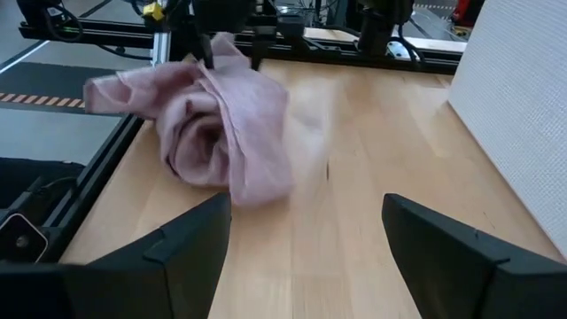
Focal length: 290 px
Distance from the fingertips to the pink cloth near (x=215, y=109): 202 mm.
